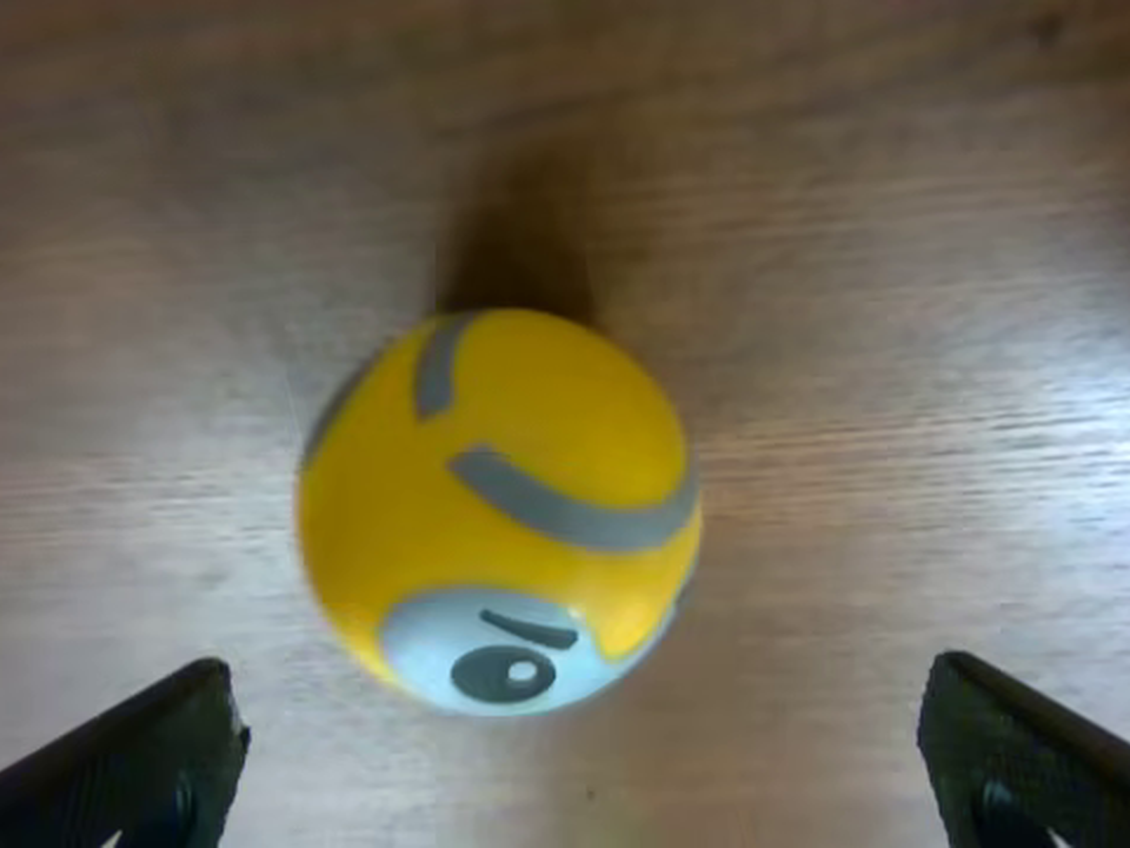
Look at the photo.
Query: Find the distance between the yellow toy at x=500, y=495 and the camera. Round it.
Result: 0.09 meters
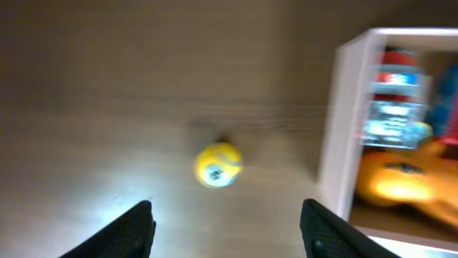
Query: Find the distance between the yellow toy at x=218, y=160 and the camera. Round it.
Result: 0.29 meters
